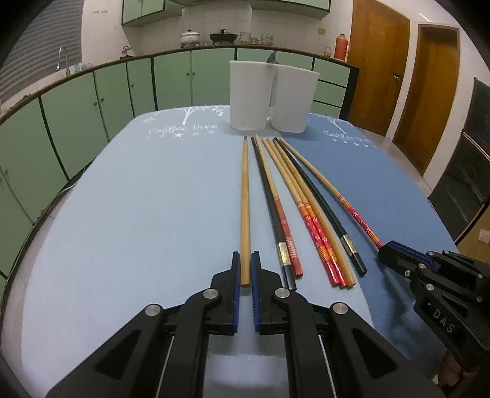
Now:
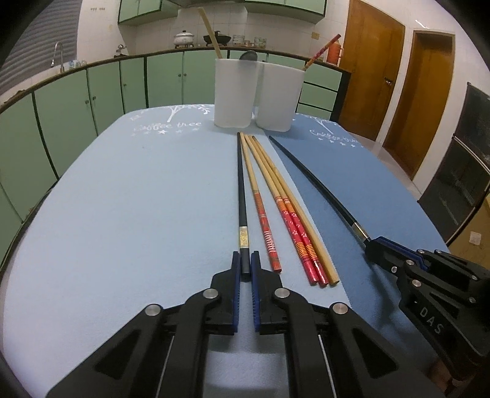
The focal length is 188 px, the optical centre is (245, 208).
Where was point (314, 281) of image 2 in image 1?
[336, 283]
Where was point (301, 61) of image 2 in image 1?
[309, 57]
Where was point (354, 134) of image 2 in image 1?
[364, 130]
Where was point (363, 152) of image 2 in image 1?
[374, 151]
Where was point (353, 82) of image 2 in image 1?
[361, 79]
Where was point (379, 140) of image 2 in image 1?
[389, 136]
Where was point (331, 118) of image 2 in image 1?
[341, 115]
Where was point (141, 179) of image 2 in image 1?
[162, 184]
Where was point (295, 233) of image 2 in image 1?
[318, 237]
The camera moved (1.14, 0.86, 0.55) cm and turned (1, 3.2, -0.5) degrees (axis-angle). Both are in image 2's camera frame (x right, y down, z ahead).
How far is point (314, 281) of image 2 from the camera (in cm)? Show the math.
Same point in image 1: (336, 283)
Lens distortion: too large to triangulate
Estimated depth ≈ 11.9 cm
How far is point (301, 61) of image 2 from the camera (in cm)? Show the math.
Same point in image 1: (309, 57)
Lens distortion: too large to triangulate
Estimated depth ≈ 129.8 cm
